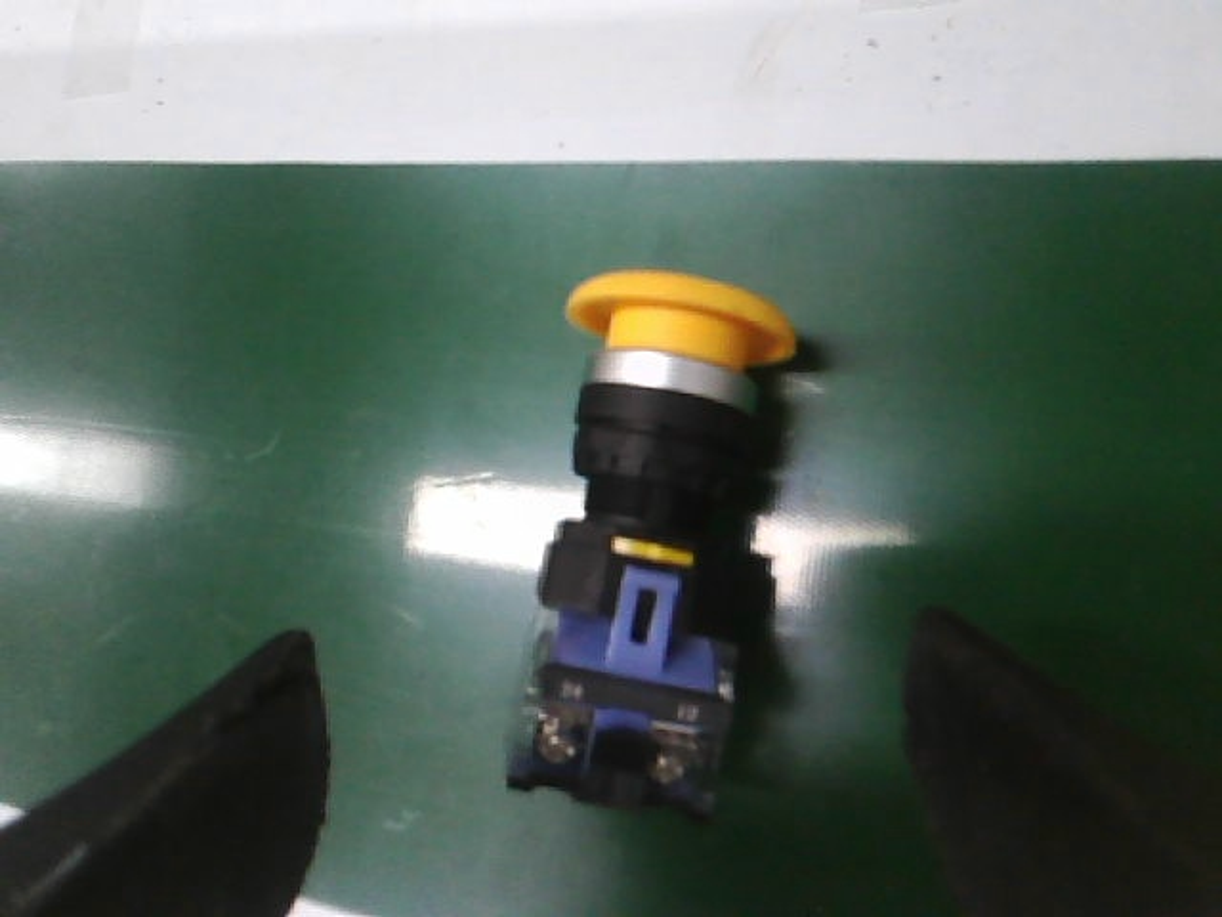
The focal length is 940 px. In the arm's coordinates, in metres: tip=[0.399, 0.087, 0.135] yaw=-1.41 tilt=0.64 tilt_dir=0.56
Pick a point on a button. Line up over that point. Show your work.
Button: at (659, 554)
Spot straight below the gripper: (668, 687)
Gap right in the image ≈ -0.001 m
Gap up in the image ≈ 0.019 m
Image right, in the arm's axes = (cos(yaw), sin(yaw)) = (cos(-1.41), sin(-1.41)) = (0.160, -0.987)
Image up, in the arm's axes = (-sin(yaw), cos(yaw)) = (0.987, 0.160)
Move = gap right × image right + gap up × image up = -0.001 × (0.160, -0.987) + 0.019 × (0.987, 0.160) = (0.019, 0.004) m
New position = tip + move = (0.399, 0.087) + (0.019, 0.004) = (0.418, 0.091) m
Length of the move = √(0.019² + 0.004²) = 0.019 m
Lined up before the move (within 0.02 m)? 0.019 < 0.02, so yes
